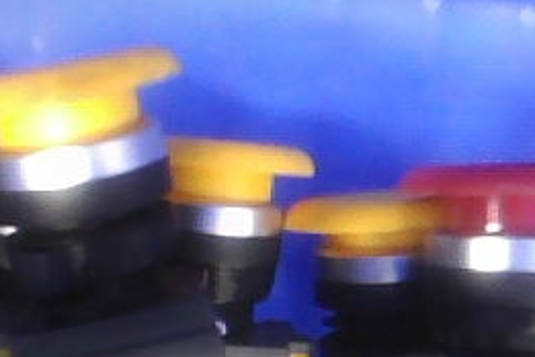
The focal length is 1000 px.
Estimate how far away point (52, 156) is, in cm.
15.0
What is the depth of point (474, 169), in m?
0.165
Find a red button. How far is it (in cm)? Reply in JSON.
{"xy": [495, 197], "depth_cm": 16.2}
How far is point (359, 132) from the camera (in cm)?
21.9
